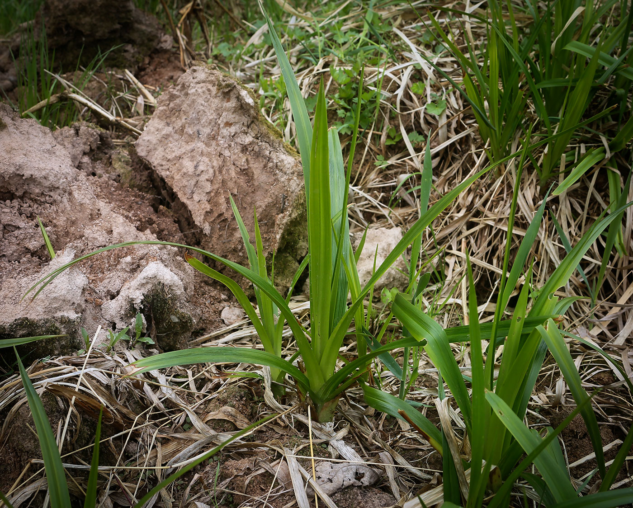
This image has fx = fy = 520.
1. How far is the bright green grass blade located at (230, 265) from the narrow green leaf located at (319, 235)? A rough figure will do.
approximately 4 in
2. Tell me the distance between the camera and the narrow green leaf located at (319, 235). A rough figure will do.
approximately 20 in
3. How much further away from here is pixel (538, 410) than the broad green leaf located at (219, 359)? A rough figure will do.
approximately 5 in
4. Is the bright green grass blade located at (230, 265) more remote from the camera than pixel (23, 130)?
no
